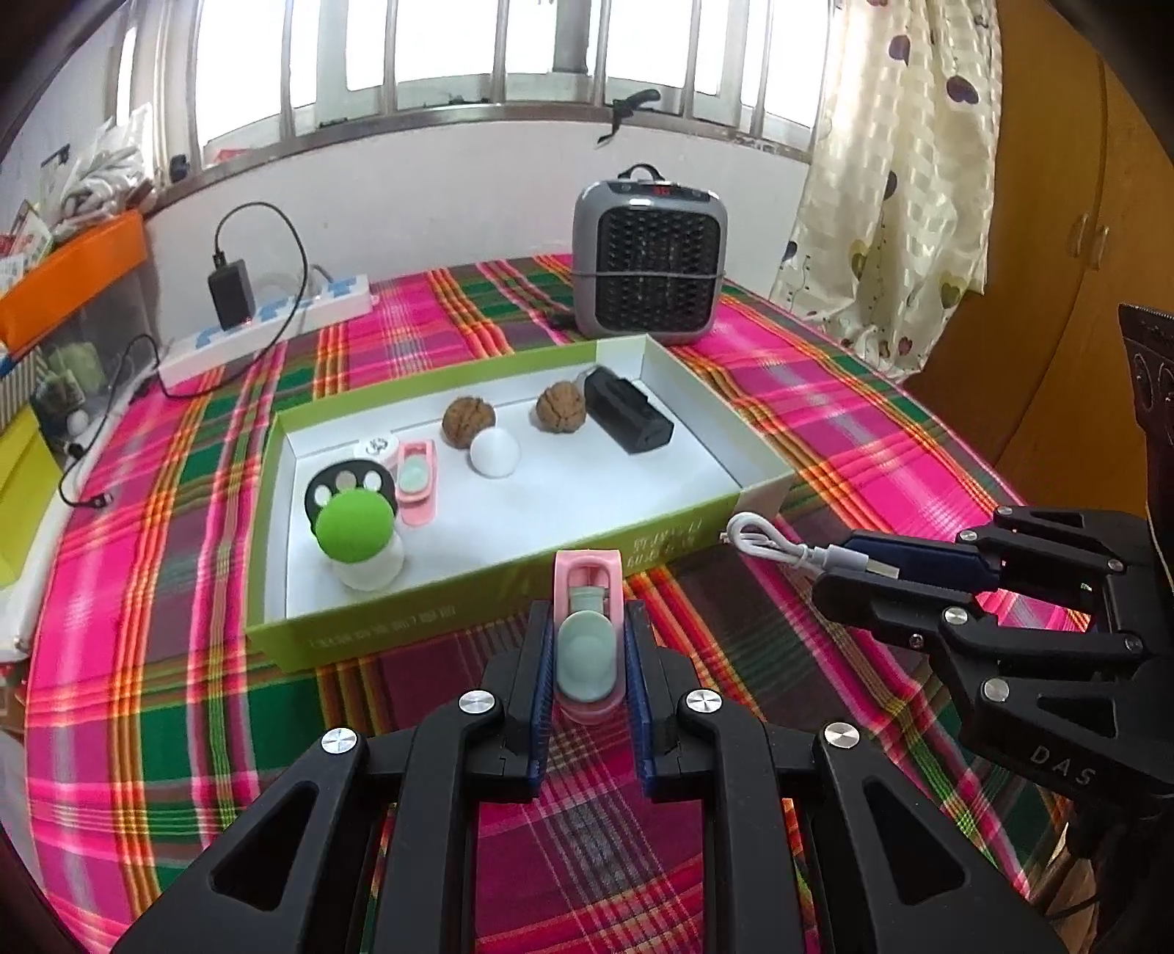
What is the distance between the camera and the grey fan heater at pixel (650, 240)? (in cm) 28.0 cm.
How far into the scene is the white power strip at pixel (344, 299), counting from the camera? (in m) 0.367 m.
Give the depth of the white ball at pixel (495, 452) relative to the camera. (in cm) 21.8 cm.
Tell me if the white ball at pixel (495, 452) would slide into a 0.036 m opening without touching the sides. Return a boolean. True
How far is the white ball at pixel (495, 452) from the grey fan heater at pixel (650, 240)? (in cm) 19.4 cm.
